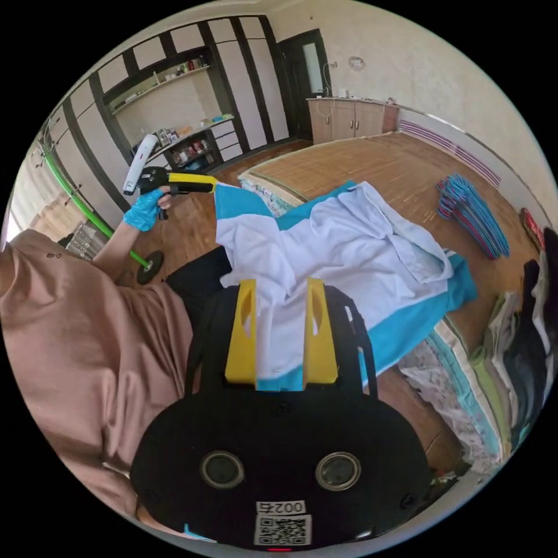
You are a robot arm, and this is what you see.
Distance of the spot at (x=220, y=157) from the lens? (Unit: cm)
Around 225.5cm
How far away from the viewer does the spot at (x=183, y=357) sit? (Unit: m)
Around 0.216m
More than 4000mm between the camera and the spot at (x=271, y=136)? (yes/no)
No
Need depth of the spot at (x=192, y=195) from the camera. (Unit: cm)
Around 214.1cm
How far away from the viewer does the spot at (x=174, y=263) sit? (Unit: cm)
Around 140.2cm
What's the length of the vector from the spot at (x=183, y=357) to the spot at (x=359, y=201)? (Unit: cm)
Around 57.4cm
